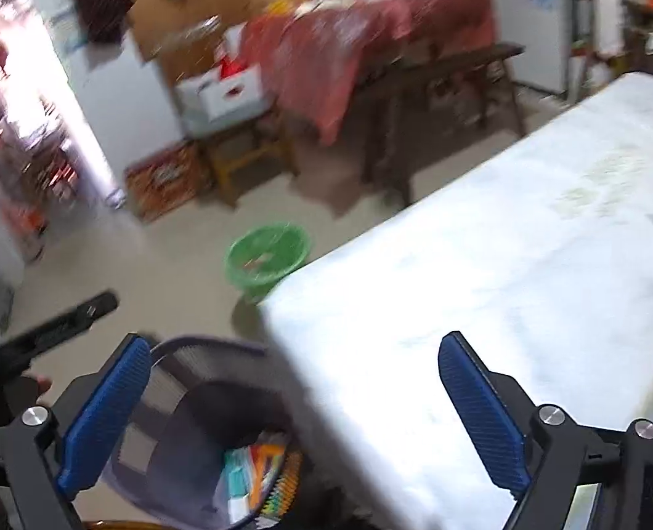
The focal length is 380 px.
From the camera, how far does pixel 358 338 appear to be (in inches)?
9.66

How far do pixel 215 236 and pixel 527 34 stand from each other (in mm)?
2196

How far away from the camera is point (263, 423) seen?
602mm

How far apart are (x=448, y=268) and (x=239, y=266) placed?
0.884 meters

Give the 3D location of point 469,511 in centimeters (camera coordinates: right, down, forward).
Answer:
(7.3, 12.4, 15.1)

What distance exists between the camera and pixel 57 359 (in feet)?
4.105

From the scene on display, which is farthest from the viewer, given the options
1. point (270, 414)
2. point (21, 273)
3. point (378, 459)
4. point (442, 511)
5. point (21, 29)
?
point (21, 273)

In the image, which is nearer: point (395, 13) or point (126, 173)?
point (395, 13)

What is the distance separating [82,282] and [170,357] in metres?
1.471

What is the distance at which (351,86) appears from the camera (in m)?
1.185

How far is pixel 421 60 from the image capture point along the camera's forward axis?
1.379 m

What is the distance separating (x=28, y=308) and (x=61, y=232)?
0.725 metres

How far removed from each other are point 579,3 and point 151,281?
9.199 feet

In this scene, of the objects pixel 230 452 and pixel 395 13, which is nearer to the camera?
pixel 230 452

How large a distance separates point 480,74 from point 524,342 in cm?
187.7

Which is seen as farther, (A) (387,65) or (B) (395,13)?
(A) (387,65)

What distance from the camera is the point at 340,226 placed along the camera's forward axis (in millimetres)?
1478

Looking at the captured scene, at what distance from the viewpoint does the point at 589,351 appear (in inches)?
7.60

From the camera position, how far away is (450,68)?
1312 millimetres

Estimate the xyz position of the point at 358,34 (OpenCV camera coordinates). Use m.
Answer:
(0.121, -0.758, 1.091)

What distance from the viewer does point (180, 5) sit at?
145.7 centimetres

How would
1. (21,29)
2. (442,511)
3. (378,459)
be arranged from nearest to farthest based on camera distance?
(442,511)
(378,459)
(21,29)

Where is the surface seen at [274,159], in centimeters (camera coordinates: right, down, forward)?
(-28.4, -57.8, 202.0)
